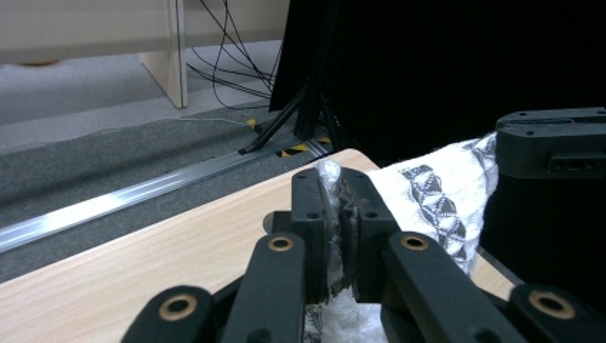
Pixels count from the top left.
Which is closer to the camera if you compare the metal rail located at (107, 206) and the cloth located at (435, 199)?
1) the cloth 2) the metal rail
1
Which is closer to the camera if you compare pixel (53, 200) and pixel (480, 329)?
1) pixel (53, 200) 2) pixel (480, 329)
2
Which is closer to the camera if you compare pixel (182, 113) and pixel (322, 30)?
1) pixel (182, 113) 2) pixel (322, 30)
2
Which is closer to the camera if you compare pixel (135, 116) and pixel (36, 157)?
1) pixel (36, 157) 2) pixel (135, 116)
1
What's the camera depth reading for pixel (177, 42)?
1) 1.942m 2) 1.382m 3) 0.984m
2
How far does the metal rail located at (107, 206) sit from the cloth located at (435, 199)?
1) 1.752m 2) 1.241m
2
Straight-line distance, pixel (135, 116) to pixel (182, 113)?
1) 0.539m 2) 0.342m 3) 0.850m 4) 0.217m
4
